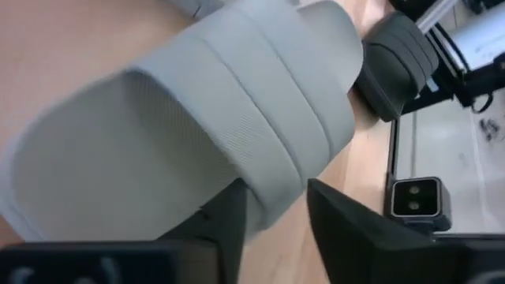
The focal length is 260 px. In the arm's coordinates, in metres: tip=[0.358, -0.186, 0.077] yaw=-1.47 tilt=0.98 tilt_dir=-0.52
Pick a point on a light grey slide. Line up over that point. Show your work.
Light grey slide: at (225, 110)
Going straight down, the gripper lands at: (278, 189)
Gap right in the picture ≈ -0.033 m
Gap up in the picture ≈ 0.024 m
Picture right, in the arm's axes = (cos(yaw), sin(yaw)) = (cos(-1.47), sin(-1.47)) = (0.101, -0.995)
Picture up, in the arm's axes = (-sin(yaw), cos(yaw)) = (0.995, 0.101)
Move = gap right · picture right + gap up · picture up = -0.033 · (0.101, -0.995) + 0.024 · (0.995, 0.101) = (0.021, 0.035) m
Target = tip + move = (0.358, -0.186) + (0.021, 0.035) = (0.379, -0.151) m
Length of the move = √(0.021² + 0.035²) = 0.041 m
Lined up before the move (within 0.02 m)? 0.041 ≥ 0.02, so no
